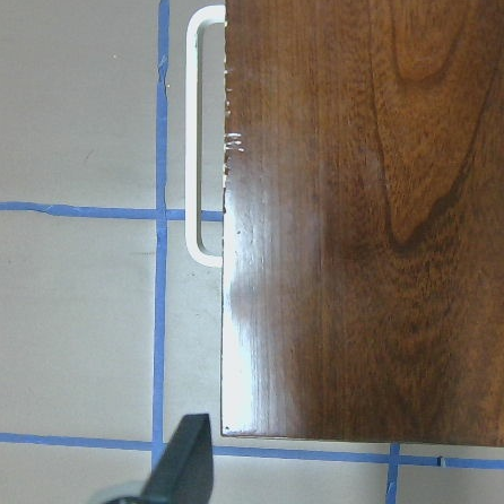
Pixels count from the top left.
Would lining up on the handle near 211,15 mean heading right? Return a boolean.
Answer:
False
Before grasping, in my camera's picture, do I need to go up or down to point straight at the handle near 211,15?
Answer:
Move the hand up.
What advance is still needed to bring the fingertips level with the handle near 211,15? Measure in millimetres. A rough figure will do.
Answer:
188 mm in the pointing direction.
